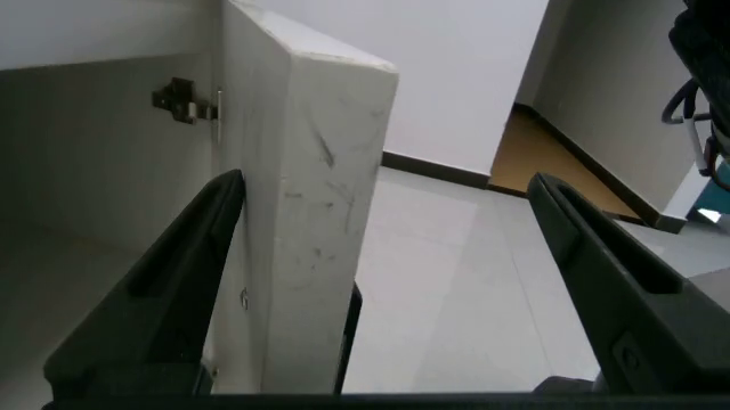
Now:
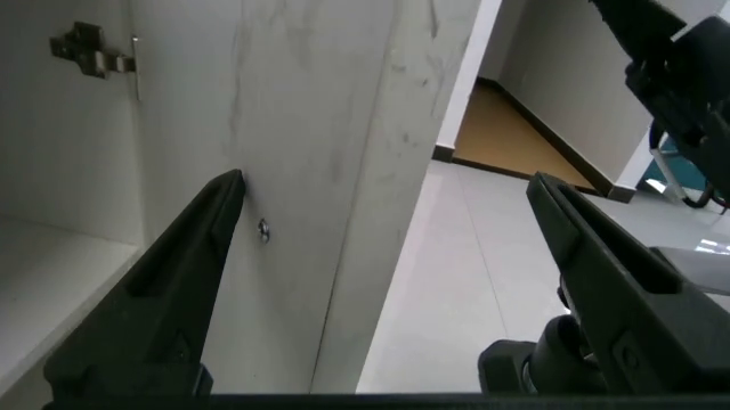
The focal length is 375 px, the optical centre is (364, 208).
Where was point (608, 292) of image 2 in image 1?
on the gripper
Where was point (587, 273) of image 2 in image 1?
on the gripper
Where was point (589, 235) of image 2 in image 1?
on the gripper
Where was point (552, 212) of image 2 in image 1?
on the gripper
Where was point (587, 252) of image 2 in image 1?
on the gripper
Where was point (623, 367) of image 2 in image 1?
on the gripper
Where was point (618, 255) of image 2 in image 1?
on the gripper
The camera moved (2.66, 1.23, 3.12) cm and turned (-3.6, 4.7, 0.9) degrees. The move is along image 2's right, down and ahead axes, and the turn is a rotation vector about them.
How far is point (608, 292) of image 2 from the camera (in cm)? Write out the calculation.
Match in image 1: it moves with the camera, so can't triangulate
Depth by eye ≈ 8.8 cm
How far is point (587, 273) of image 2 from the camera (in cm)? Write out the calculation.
Match in image 1: it moves with the camera, so can't triangulate
Depth by eye ≈ 9.7 cm
